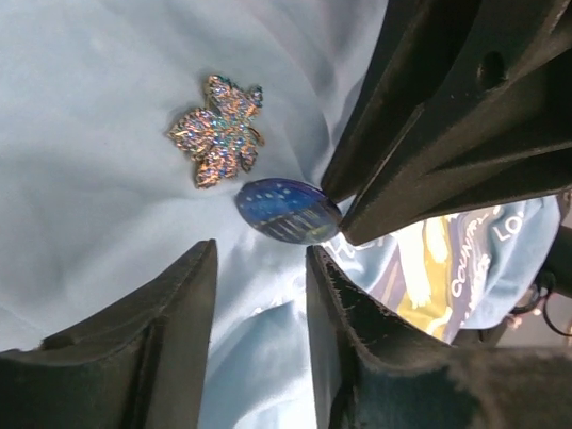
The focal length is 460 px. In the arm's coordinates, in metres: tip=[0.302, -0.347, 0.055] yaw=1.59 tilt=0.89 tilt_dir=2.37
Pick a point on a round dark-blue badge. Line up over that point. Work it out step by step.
Round dark-blue badge: at (286, 208)
Where the gripper would land: (199, 219)
Error right in the image ≈ 0.028 m
Error up in the image ≈ 0.003 m
Image right, in the arm's axes = (cos(yaw), sin(yaw)) = (cos(1.59), sin(1.59)) = (-0.019, 1.000)
Image up, in the arm's axes = (-sin(yaw), cos(yaw)) = (-1.000, -0.019)
Move = error right × image right + error up × image up = 0.028 × (-0.019, 1.000) + 0.003 × (-1.000, -0.019) = (-0.004, 0.028) m
Goal = tip + move = (0.302, -0.347) + (-0.004, 0.028) = (0.298, -0.319) m
Length of the move = √((-0.004)² + 0.028²) = 0.028 m
Lined up already (within 0.02 m)? 0.028 ≥ 0.02, so no
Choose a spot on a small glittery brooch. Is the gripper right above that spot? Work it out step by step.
Small glittery brooch: at (213, 133)
Where the gripper would land: (199, 219)
Error right in the image ≈ 0.006 m
Error up in the image ≈ 0.033 m
Image right, in the arm's axes = (cos(yaw), sin(yaw)) = (cos(1.59), sin(1.59)) = (-0.019, 1.000)
Image up, in the arm's axes = (-sin(yaw), cos(yaw)) = (-1.000, -0.019)
Move = error right × image right + error up × image up = 0.006 × (-0.019, 1.000) + 0.033 × (-1.000, -0.019) = (-0.033, 0.005) m
Goal = tip + move = (0.302, -0.347) + (-0.033, 0.005) = (0.269, -0.342) m
Length of the move = √((-0.033)² + 0.005²) = 0.033 m
Lined up (within 0.02 m)? 0.033 ≥ 0.02, so no
